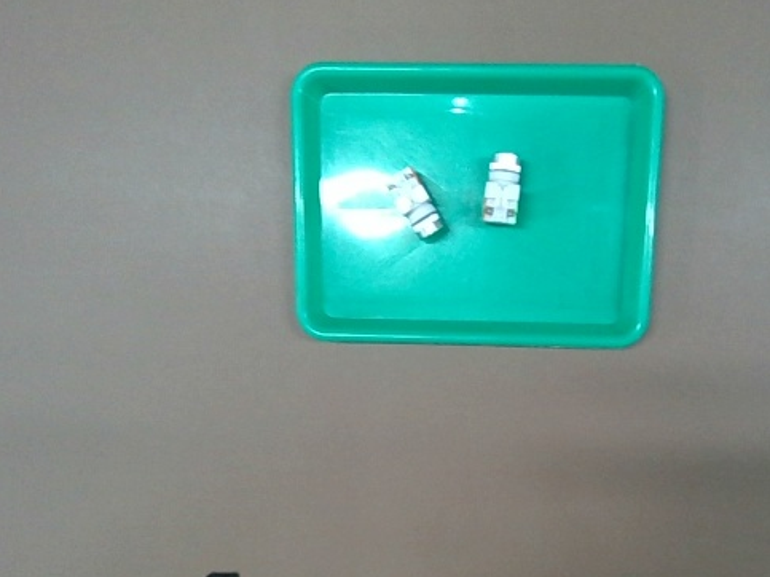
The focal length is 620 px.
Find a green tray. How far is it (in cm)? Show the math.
Location: (558, 279)
Edge pixels: (296, 203), (654, 206)
Apparent size = √((654 − 296)² + (206 − 203)²) = 358 px
Physical size ≈ 33.6 cm
Depth = focal length × physical size / apparent size = 620 × 33.6 / 358 = 58.2 cm
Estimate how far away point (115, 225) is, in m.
0.609
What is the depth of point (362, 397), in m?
0.633
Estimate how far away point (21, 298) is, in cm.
62.5
